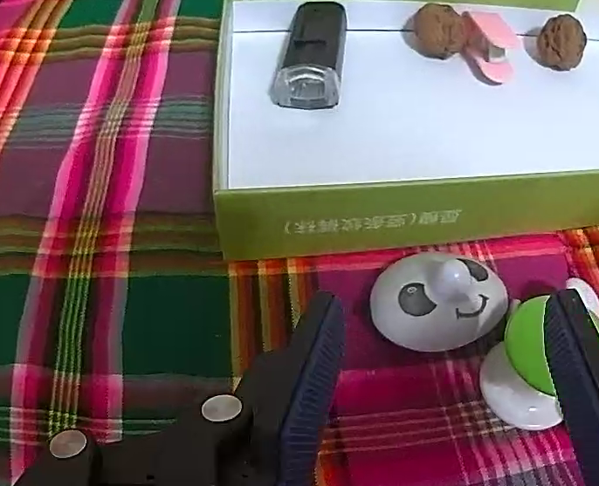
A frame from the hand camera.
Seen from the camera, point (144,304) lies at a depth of 178 mm.
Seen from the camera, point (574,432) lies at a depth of 85 mm.
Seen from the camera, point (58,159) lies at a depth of 217 mm.
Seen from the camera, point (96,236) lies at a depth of 194 mm.
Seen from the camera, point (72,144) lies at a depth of 223 mm.
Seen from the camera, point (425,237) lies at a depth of 185 mm.
